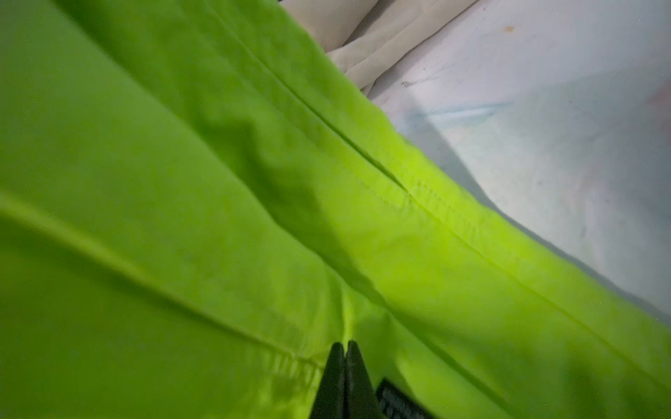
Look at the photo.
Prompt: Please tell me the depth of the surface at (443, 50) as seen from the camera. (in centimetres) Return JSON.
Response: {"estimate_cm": 14.4}

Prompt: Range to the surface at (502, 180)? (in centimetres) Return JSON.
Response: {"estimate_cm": 11.1}

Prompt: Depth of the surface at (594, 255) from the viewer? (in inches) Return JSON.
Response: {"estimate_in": 3.6}

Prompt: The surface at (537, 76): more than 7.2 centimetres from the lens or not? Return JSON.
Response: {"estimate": true}

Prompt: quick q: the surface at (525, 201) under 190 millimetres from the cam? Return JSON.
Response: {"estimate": true}

